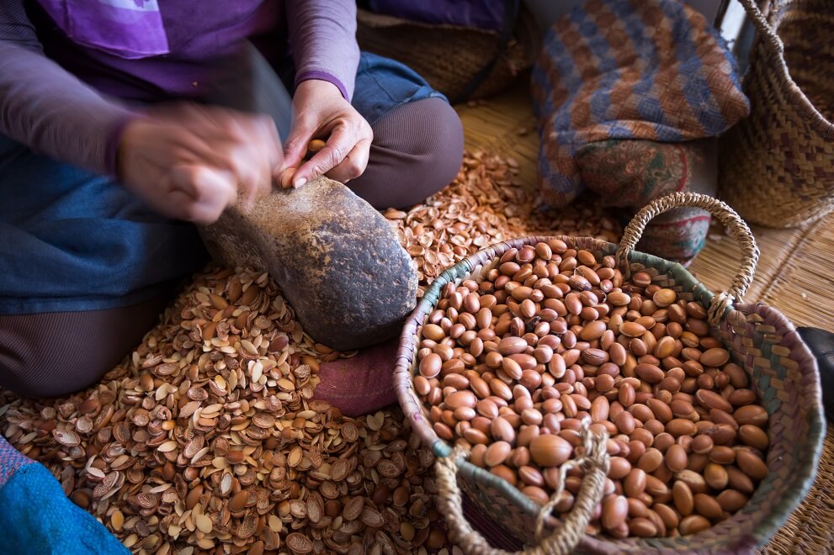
To grasp the basket handle at (722, 218), what opening width is needed, in centimetres? Digits only. 11.4
would the large grinding stone be more than 8 cm across Yes
how far away is the large grinding stone from the camera in this shot
Answer in centimetres. Digits only. 63.0
